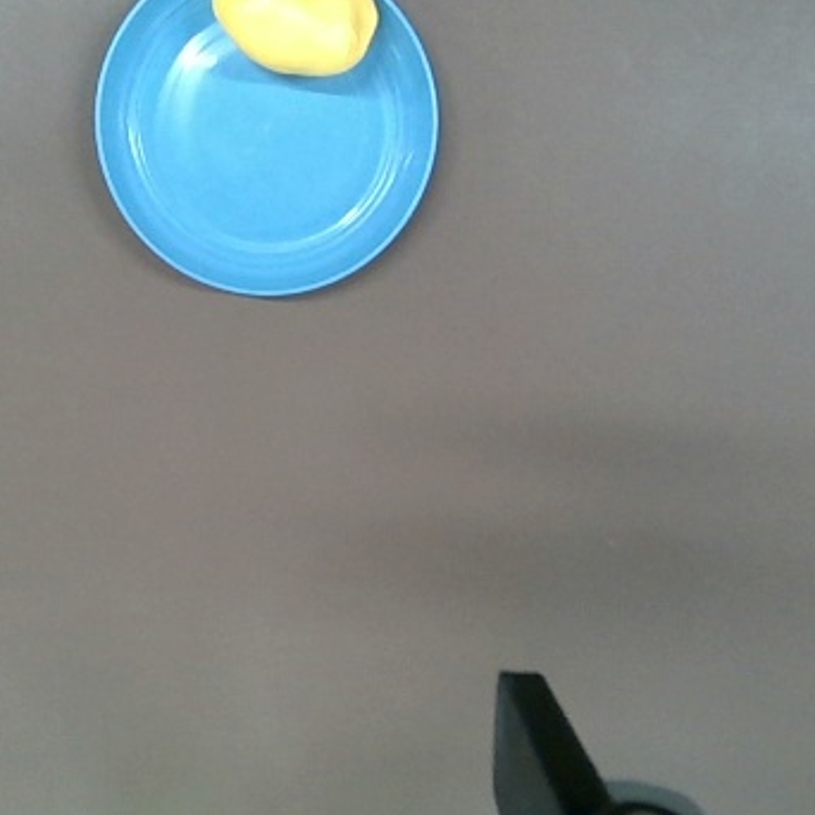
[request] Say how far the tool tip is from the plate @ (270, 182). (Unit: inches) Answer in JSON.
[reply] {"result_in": 16.9}
